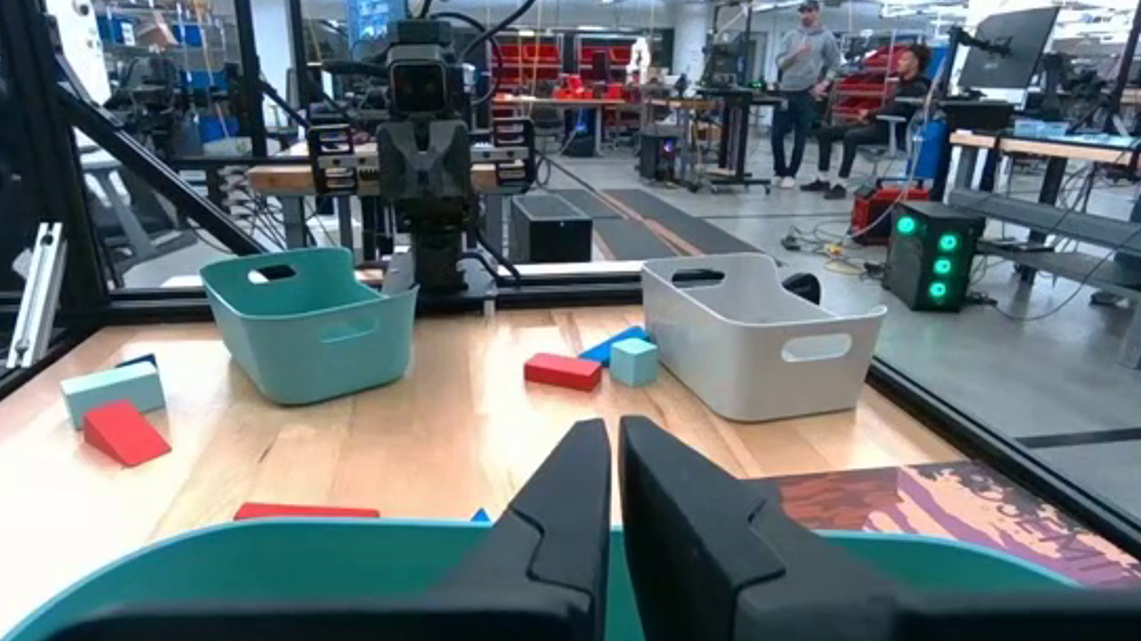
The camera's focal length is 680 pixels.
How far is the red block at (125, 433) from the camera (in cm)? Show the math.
True size ≈ 3.2 cm
Endpoints: (105, 453), (142, 419)
Size in pixels = √((142 - 105)² + (453 - 419)²) = 50 px
Distance = focal length · true size / size in pixels = 680 · 3.2 / 50 = 43.5 cm
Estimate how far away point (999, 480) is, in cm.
42.5
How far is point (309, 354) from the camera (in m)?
0.513
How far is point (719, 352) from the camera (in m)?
0.505
